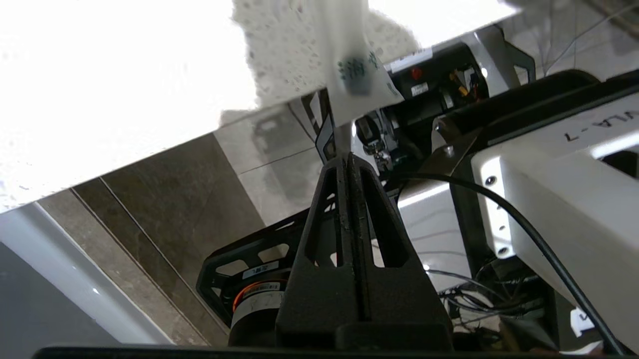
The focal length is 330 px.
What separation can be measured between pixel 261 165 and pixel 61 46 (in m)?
1.030

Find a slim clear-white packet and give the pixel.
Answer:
(350, 75)

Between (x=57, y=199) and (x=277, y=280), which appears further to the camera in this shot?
(x=57, y=199)

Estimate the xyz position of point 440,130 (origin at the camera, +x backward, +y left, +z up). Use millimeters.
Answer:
(-415, -155, 68)

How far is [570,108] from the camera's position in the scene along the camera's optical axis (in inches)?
11.88

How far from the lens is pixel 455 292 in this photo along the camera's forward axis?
375mm

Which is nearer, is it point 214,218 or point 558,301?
point 558,301

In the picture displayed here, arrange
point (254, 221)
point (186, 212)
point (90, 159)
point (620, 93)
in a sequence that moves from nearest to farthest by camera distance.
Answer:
point (90, 159) → point (620, 93) → point (186, 212) → point (254, 221)

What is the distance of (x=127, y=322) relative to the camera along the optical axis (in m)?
0.613

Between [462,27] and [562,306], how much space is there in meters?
0.341

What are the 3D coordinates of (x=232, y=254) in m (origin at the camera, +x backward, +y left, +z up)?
(-0.332, 0.090, -0.073)

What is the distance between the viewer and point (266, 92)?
18.3cm

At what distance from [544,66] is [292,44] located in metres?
1.187

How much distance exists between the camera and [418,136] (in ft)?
2.881

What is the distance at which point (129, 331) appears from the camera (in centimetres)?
62.6

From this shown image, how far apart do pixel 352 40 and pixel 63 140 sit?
0.583 feet

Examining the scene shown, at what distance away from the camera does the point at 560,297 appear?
0.346m

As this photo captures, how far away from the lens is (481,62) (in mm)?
796
